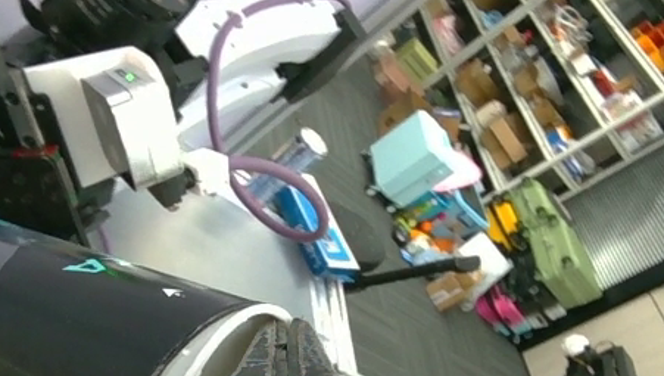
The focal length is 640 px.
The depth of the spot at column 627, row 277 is 422.7 cm.
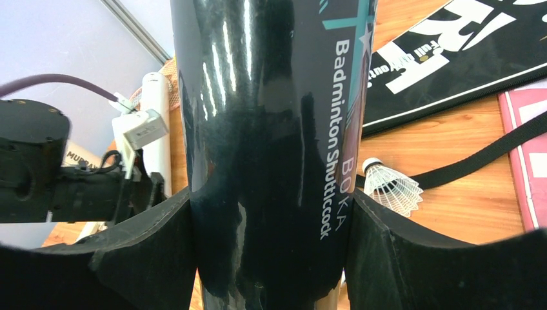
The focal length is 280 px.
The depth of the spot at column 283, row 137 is 7.9 cm.
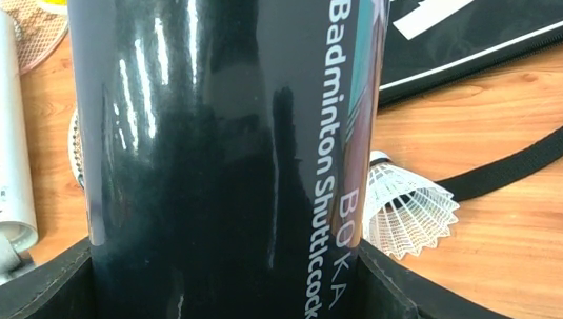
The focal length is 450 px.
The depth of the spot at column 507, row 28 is 37.0 cm.
